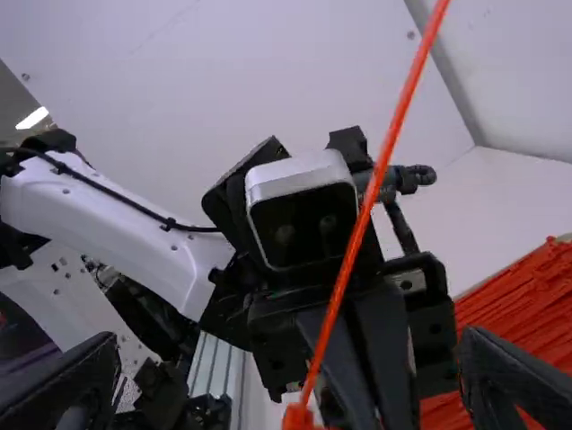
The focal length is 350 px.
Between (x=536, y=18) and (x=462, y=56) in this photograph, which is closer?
(x=536, y=18)

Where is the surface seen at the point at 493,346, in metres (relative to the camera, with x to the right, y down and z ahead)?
(0.047, 0.030, 0.078)

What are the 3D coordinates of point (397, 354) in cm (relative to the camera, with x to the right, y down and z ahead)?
(4.2, 5.2, 13.1)

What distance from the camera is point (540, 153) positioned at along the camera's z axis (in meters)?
0.680

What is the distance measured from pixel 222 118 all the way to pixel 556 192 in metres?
0.642

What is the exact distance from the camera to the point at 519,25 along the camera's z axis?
0.553m

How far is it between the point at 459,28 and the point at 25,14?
0.867 meters

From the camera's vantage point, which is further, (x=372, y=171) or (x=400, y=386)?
(x=372, y=171)

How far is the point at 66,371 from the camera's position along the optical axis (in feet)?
0.237

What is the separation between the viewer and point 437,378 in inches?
6.80

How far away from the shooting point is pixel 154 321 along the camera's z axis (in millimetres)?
2058

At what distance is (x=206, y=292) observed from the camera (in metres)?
0.269

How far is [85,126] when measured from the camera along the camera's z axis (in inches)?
30.52

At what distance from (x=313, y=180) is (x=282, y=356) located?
92 mm

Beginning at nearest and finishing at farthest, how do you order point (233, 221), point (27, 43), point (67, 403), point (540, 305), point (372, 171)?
point (67, 403) → point (372, 171) → point (233, 221) → point (540, 305) → point (27, 43)

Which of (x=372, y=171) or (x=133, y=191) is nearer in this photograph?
(x=372, y=171)

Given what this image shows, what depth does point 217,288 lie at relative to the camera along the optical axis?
0.266 metres

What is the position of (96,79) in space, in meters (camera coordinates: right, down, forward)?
(-0.405, -0.288, 0.750)

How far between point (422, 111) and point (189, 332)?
1833 mm

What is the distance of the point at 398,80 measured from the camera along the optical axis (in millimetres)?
792

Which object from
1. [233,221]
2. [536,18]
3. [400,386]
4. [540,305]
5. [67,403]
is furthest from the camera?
[536,18]

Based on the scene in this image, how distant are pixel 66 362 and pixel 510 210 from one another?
2.141ft

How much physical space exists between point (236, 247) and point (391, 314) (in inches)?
5.61
